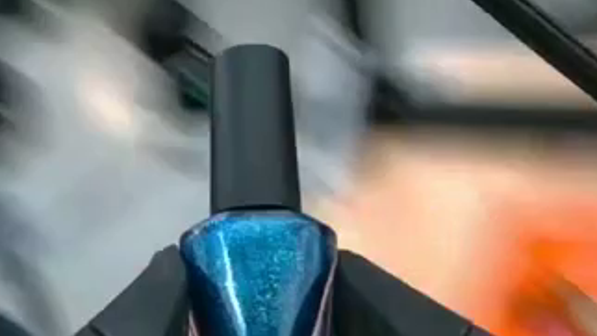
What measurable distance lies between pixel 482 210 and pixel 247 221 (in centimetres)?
40.3

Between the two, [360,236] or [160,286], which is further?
[360,236]

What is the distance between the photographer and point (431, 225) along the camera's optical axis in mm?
467

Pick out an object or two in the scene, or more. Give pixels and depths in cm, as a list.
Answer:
- blue glitter nail polish bottle (260,290): 9.0 cm
- black cap (253,130): 10.4 cm

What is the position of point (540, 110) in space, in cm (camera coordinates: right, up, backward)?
(20.0, 4.9, -54.7)

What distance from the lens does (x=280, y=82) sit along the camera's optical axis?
111 mm

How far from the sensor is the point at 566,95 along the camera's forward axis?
56.1 cm

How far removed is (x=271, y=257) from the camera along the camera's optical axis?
9.2cm

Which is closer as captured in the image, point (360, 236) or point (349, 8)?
point (360, 236)

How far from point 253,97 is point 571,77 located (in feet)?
1.41

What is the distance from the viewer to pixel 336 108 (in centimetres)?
56.8

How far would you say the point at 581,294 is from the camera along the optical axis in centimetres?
36.4

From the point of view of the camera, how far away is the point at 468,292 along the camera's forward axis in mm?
397

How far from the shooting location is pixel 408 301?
0.283 feet

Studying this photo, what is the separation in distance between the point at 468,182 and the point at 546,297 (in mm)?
151

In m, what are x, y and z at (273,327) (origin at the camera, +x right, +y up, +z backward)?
(-0.004, -0.023, -0.089)

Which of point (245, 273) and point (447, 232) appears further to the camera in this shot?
point (447, 232)

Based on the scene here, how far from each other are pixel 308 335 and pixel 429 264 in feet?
1.15
